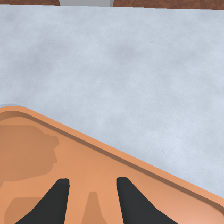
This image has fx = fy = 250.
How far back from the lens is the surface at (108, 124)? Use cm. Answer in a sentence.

Relative to the camera, the surface at (108, 124) sits at a depth of 26.1 cm.

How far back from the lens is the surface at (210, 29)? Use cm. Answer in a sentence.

Relative to the camera, the surface at (210, 29) sits at a depth of 31.3 cm.

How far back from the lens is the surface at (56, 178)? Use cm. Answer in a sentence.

Relative to the camera, the surface at (56, 178) sits at a depth of 23.3 cm.

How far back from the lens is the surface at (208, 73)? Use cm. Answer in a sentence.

Relative to the camera, the surface at (208, 73) sits at a depth of 28.5 cm.

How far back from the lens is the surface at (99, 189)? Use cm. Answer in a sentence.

Relative to the camera, the surface at (99, 189) sits at a depth of 22.8 cm.

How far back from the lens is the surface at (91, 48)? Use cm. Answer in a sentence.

Relative to the camera, the surface at (91, 48) sits at a depth of 30.8 cm.

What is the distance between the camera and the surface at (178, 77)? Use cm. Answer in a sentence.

The camera is separated from the surface at (178, 77) by 28.4 cm.

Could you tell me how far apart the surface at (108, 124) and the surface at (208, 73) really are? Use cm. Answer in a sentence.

The distance of the surface at (108, 124) from the surface at (208, 73) is about 12.3 cm.

